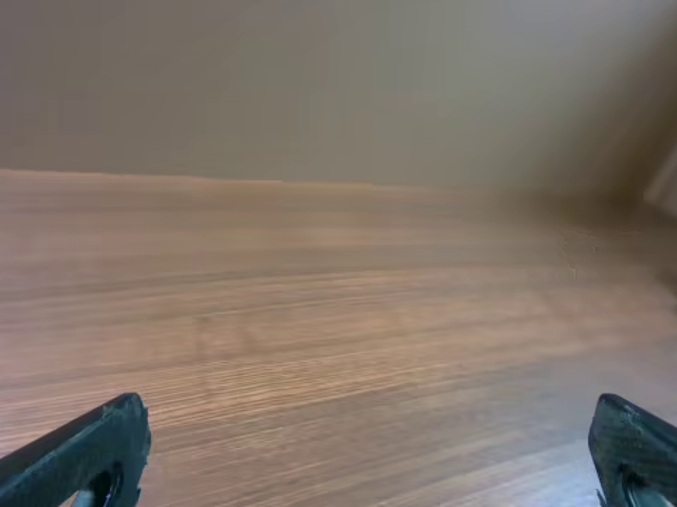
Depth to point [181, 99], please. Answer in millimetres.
Its depth is about 551 millimetres.
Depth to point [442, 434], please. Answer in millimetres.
Its depth is about 313 millimetres.
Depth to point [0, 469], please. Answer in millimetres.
Its depth is about 67 millimetres.
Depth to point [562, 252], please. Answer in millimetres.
Its depth is about 621 millimetres.
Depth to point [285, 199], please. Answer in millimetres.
Its depth is about 594 millimetres.
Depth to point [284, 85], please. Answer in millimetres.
Its depth is about 580 millimetres.
